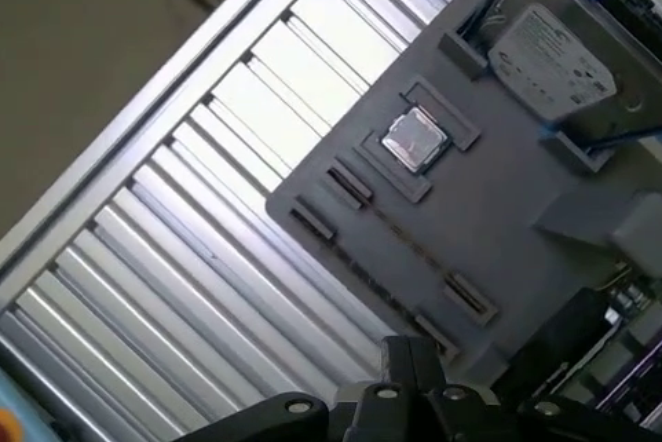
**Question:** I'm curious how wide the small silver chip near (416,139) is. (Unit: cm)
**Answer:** approximately 3.6 centimeters

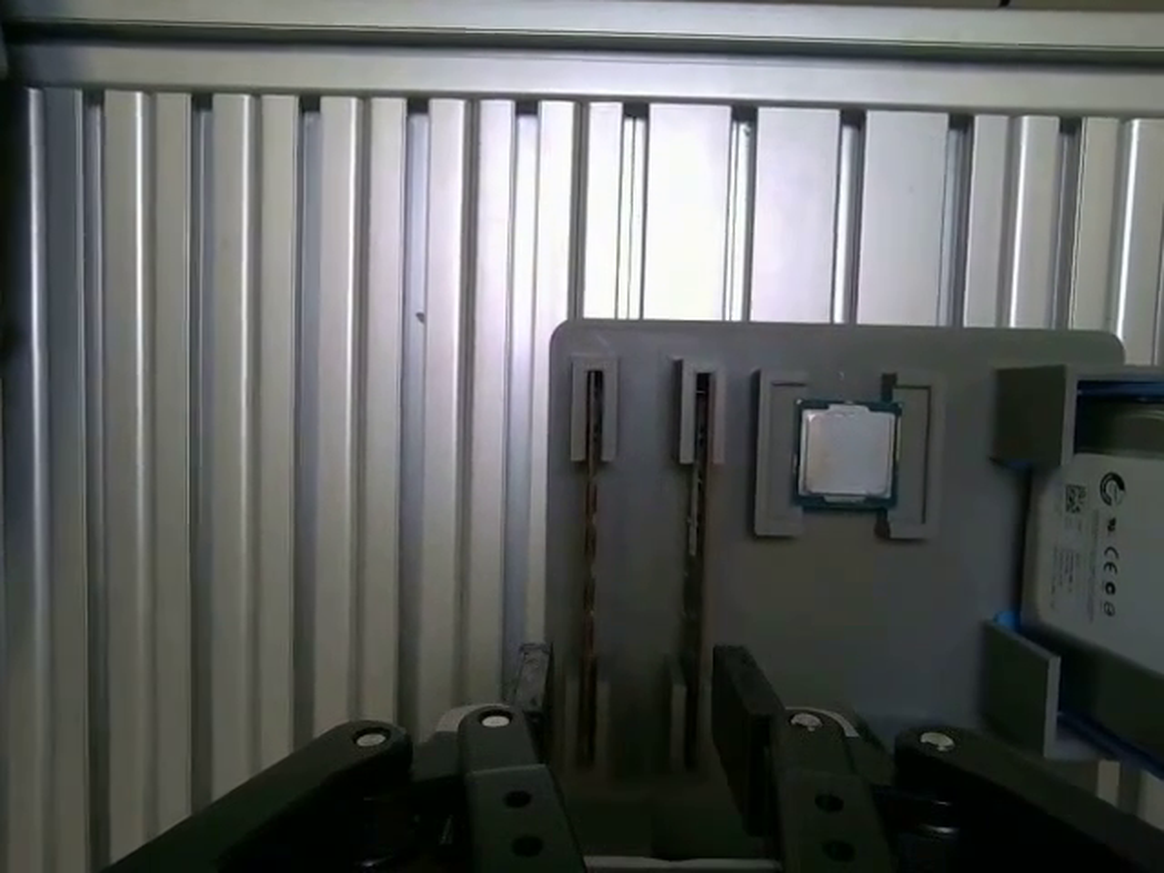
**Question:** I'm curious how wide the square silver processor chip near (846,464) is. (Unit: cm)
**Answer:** approximately 3.3 centimeters

